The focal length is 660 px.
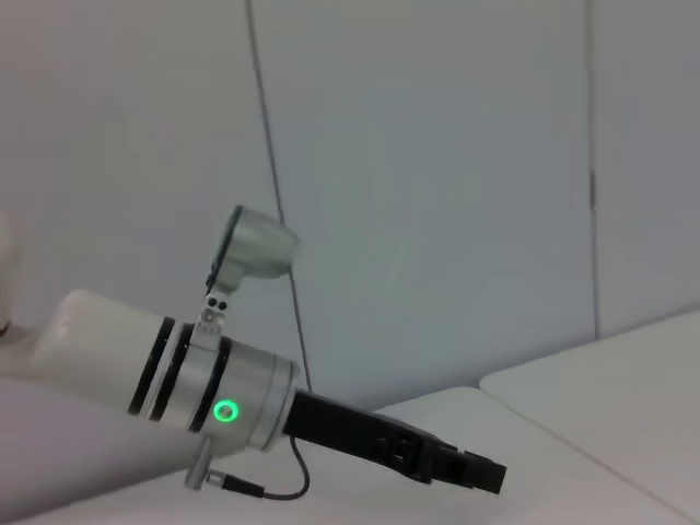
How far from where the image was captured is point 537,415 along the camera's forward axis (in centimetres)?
68.4

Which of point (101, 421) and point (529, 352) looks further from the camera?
point (529, 352)

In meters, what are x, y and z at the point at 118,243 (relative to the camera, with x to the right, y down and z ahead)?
(-0.226, -0.020, 0.634)

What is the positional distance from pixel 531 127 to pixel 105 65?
0.447 m

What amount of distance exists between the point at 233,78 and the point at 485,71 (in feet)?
0.884

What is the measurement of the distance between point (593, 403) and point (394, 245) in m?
0.264

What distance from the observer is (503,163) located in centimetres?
74.8

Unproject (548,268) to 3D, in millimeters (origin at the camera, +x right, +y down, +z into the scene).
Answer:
(230, 5, 797)

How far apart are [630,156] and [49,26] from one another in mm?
637

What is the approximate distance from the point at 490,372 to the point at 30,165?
542 millimetres

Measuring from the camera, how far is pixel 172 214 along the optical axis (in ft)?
2.114

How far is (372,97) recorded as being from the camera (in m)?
0.683

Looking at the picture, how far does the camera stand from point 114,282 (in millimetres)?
640

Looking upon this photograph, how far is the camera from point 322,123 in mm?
672

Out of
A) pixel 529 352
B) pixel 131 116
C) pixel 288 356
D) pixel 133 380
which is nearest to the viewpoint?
pixel 133 380

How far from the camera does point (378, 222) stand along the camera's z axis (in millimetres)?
714

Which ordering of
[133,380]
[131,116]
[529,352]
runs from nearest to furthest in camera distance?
[133,380] < [131,116] < [529,352]

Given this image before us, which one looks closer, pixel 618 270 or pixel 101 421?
pixel 101 421

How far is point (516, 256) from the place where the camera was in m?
0.779

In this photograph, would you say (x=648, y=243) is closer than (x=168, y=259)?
No

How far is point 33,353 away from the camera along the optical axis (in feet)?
1.190

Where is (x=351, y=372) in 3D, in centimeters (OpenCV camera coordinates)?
(-0.5, 12.1, 74.2)

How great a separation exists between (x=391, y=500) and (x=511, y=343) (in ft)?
0.971
